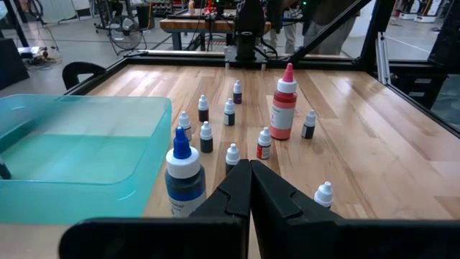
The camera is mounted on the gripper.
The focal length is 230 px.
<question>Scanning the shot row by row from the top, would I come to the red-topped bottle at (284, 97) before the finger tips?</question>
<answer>Yes.</answer>
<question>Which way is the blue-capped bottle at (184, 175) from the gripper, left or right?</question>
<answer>Left.</answer>
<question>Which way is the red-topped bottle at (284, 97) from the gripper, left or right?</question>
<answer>Right.</answer>
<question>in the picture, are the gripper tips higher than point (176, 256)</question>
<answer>Yes.</answer>
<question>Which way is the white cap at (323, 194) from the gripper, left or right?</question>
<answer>Right.</answer>
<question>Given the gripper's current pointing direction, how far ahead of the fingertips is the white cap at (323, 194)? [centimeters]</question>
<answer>10.3 centimeters.</answer>
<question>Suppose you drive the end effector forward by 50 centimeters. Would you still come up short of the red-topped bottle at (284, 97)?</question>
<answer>No.</answer>
